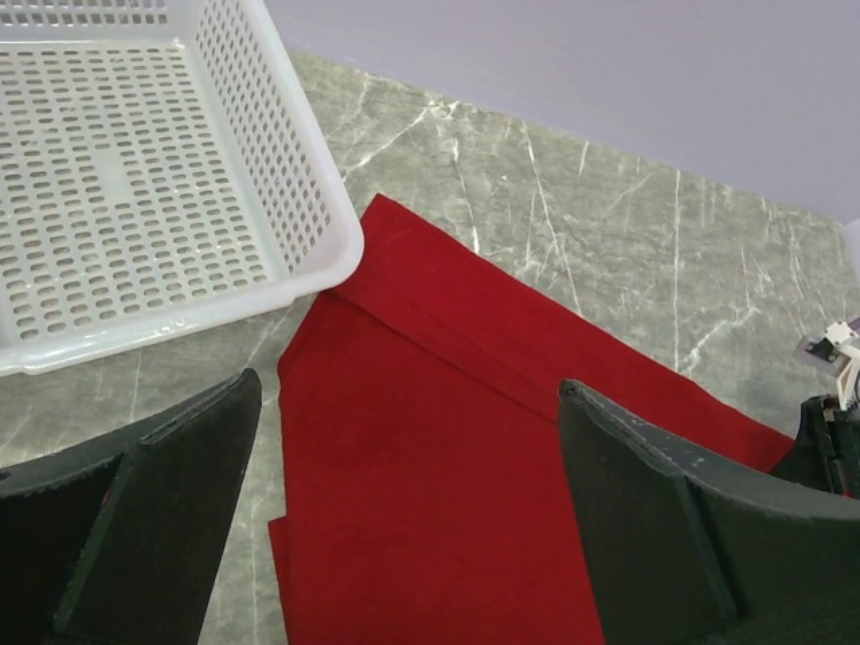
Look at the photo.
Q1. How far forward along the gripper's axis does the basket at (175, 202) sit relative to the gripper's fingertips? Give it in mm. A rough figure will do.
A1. 261

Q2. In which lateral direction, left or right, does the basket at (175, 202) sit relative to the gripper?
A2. left

